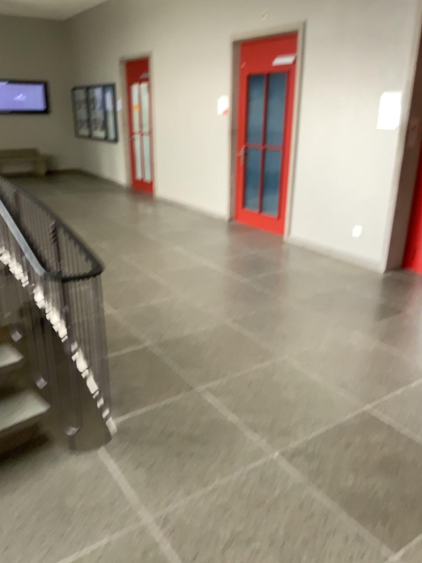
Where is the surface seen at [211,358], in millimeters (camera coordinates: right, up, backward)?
(6, -565, -3168)

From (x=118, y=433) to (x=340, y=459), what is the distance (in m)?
1.13

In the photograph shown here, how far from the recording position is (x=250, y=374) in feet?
9.82

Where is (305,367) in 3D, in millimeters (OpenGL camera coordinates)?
(634, -611, -3096)

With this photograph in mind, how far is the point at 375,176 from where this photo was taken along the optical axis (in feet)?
15.2

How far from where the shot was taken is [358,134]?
15.4ft

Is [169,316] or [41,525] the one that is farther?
[169,316]

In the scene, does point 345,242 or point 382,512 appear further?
point 345,242

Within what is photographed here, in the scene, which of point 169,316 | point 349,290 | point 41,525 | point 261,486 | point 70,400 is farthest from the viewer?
point 349,290

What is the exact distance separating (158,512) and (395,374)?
5.72 feet

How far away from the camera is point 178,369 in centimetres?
303

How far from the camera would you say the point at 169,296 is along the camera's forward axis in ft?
13.7

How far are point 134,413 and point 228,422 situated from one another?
527mm

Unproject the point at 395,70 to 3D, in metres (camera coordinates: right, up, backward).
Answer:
(1.71, 1.88, -4.28)

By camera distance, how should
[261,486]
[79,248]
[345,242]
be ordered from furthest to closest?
[345,242] > [79,248] > [261,486]

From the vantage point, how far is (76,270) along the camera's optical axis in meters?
2.69

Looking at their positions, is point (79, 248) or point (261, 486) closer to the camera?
point (261, 486)

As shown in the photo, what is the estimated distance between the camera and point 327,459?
2256mm

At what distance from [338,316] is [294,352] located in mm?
734

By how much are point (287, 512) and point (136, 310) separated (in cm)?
228

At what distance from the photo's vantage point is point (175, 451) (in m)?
2.29

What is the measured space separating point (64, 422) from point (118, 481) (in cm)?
39

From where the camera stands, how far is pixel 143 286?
4.41 meters
